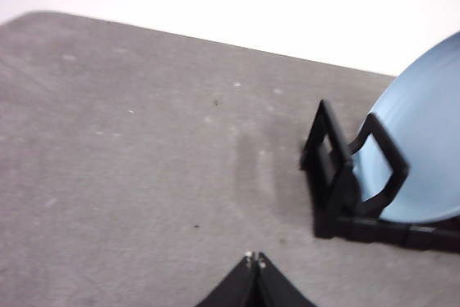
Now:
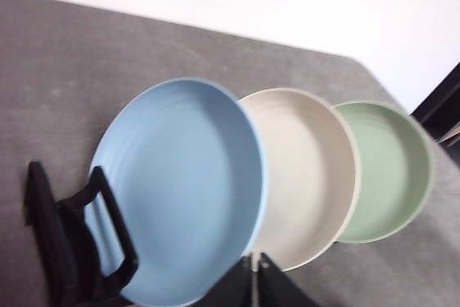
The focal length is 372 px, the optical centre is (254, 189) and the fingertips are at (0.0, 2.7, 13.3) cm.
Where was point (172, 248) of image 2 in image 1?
[438, 184]
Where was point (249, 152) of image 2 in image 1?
out of view
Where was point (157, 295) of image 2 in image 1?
[419, 221]
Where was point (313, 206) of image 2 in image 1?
out of view
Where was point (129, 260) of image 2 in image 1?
[398, 172]
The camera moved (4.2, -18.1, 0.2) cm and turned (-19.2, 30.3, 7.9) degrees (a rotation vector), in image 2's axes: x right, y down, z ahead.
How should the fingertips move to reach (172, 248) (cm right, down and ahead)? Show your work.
Match in image 1: (438, 184)
Lens distortion: small
Without the rotation = (438, 184) rotated by (19.2, -30.3, -7.9) degrees = (221, 47)
Disparity in y = 47 - 248 = -201 px
Pixels from centre = 47 - 189 = -142 px
Depth = (focal length * move down - pixels from centre * move ahead) / disparity = (372 * (-18.1) - (-142) * 0.2) / (-201) = (-6733.2 - (-28.4)) / (-201) = -6704.8 / (-201) = 33.4 cm
Right of the camera = (x - centre x) * depth / focal length = (172 - 254) * 33.4 / 372 = -7.4 cm
Down from the camera = (y - centre y) * depth / focal length = (248 - 189) * 33.4 / 372 = 5.3 cm
Offset = (right, down, depth) - fingertips = (-7.4, 5.3, 33.4) - (0.0, 2.7, 13.3) = (-7.4, 2.6, 20.1) cm
If I closed now, would that point be between the fingertips? no
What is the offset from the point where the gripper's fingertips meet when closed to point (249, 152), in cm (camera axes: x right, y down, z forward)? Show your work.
Match in image 1: out of view, so can't triangulate
Depth ≈ 30.8 cm
Right of the camera = (x - centre x) * depth / focal length = (249 - 254) * 30.8 / 372 = -0.4 cm
Down from the camera = (y - centre y) * depth / focal length = (152 - 189) * 30.8 / 372 = -3.1 cm
Offset = (right, down, depth) - fingertips = (-0.4, -3.1, 30.8) - (0.0, 2.7, 13.3) = (-0.4, -5.8, 17.5) cm
If I closed now, would that point be between the fingertips? no
